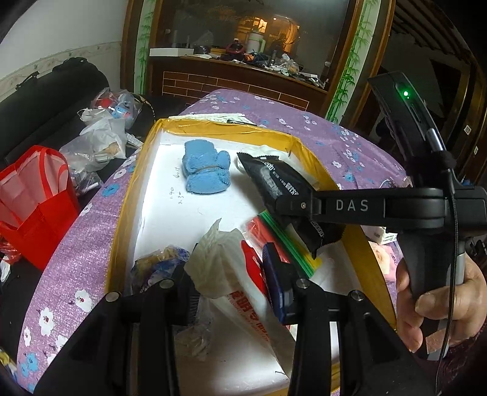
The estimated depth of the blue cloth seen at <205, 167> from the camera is 19.3 centimeters.
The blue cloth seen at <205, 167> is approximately 5.0 centimeters in width.
